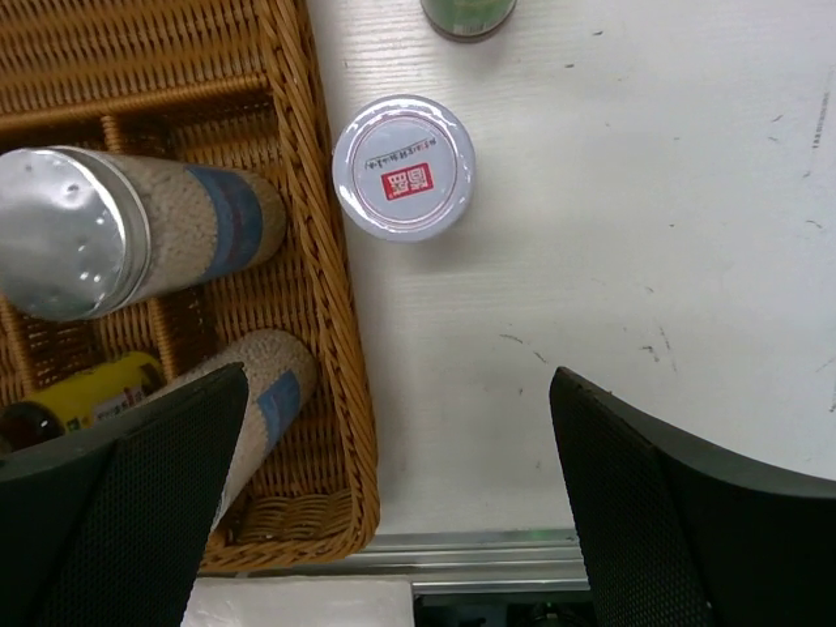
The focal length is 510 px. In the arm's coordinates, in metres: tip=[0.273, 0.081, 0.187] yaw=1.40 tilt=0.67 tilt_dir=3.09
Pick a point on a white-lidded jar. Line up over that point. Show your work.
White-lidded jar: pixel (401, 166)
Spot straight below the gripper: (434, 285)
Offset right in the image ≈ -0.009 m
Offset up in the image ≈ 0.065 m
Image right, in the arm's axes = (cos(yaw), sin(yaw)) = (cos(1.40), sin(1.40)) = (0.170, 0.985)
Image up, in the arm's axes = (-sin(yaw), cos(yaw)) = (-0.985, 0.170)
Move = offset right * image right + offset up * image up = -0.009 * (0.170, 0.985) + 0.065 * (-0.985, 0.170) = (-0.066, 0.002) m
New position = tip + move = (0.273, 0.081) + (-0.066, 0.002) = (0.207, 0.083) m
Length of the move = sqrt((-0.066)^2 + 0.002^2) = 0.066 m
Already lined up (within 0.02 m)? 0.066 >= 0.02, so no
